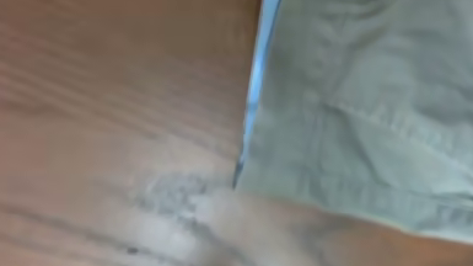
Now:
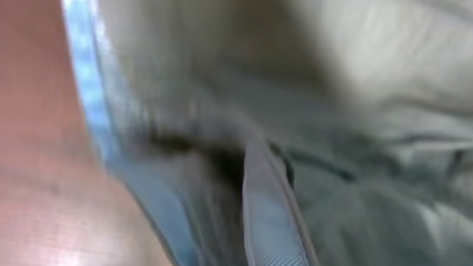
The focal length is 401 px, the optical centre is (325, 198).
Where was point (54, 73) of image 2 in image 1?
[124, 100]
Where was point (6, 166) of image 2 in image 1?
[75, 220]
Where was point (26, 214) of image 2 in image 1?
out of view
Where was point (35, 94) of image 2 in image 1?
[101, 130]
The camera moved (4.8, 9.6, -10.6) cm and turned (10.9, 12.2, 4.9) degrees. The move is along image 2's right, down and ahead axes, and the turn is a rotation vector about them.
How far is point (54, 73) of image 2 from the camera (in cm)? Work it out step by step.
In image 1: (124, 100)
Lens distortion: small
Corrected for the turn = (124, 100) rotated by (-10.9, -12.2, -4.9) degrees = (4, 193)
Disparity in y = 193 − 73 = 120 px
Pixels from centre = 193 − 198 = -5 px
Depth = (focal length × move down − pixels from centre × move ahead) / disparity = (401 × 9.6 − (-5) × (-10.6)) / 120 = (3849.6 − 53) / 120 = 3796.6 / 120 = 31.6 cm
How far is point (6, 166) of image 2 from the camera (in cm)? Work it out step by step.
In image 1: (75, 220)
Lens distortion: small
Corrected for the turn = (75, 220) rotated by (-10.9, -12.2, -4.9) degrees = (-71, 341)
Disparity in y = 341 − 166 = 175 px
Pixels from centre = 341 − 198 = 143 px
Depth = (focal length × move down − pixels from centre × move ahead) / disparity = (401 × 9.6 − 143 × (-10.6)) / 175 = (3849.6 − (-1515.8)) / 175 = 5365.4 / 175 = 30.7 cm
